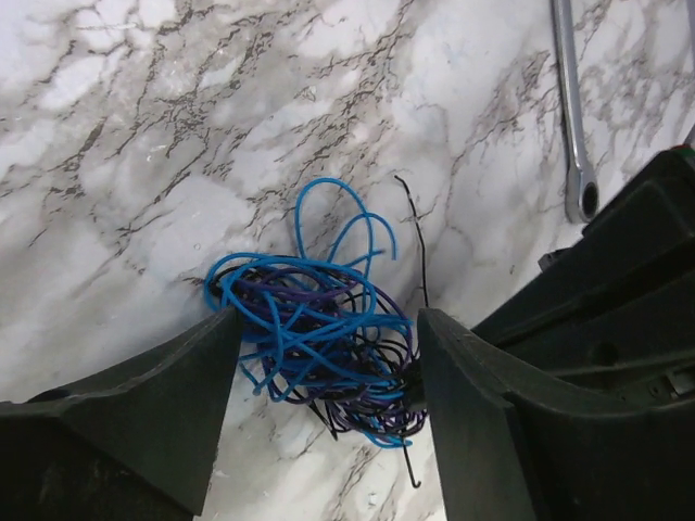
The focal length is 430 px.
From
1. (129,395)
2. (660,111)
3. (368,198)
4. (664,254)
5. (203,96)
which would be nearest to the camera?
(129,395)

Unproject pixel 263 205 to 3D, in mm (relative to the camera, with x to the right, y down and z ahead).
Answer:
(-36, -25, 174)

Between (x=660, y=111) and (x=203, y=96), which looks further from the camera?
(x=660, y=111)

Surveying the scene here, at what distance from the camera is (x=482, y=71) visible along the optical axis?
25.2cm

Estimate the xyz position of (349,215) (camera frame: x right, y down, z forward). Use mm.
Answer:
(-1, -24, 201)

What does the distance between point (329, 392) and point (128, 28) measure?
0.497 feet

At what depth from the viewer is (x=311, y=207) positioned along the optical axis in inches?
7.39

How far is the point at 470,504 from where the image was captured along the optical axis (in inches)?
3.52

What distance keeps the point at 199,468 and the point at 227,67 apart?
0.449 feet

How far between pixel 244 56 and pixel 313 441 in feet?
0.555

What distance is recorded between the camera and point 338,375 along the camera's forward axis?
170mm

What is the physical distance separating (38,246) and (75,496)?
9.6cm

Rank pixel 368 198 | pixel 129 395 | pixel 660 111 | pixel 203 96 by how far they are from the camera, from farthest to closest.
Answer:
pixel 660 111
pixel 368 198
pixel 203 96
pixel 129 395

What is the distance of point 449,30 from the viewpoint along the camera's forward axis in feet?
0.759

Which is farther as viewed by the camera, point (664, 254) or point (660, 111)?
point (660, 111)

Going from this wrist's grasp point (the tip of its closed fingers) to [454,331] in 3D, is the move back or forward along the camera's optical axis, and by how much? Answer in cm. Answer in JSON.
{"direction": "back", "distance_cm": 3.3}

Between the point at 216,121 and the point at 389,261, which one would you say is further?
the point at 389,261

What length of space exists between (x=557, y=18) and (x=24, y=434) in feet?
1.176

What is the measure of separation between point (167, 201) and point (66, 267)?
3.8 cm

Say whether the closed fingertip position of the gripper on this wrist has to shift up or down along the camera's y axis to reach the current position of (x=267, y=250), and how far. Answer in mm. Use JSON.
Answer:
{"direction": "up", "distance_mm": 25}

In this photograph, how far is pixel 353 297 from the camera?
19.7 centimetres

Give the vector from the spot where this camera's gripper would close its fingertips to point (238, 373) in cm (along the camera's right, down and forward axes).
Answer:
(-3.9, 2.6, 2.4)

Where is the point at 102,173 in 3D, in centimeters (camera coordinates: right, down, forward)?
(-8.1, -3.0, 13.8)

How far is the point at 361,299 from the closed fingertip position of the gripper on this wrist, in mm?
52

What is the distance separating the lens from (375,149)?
0.207 metres

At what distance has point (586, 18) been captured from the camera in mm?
325

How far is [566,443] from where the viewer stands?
52mm
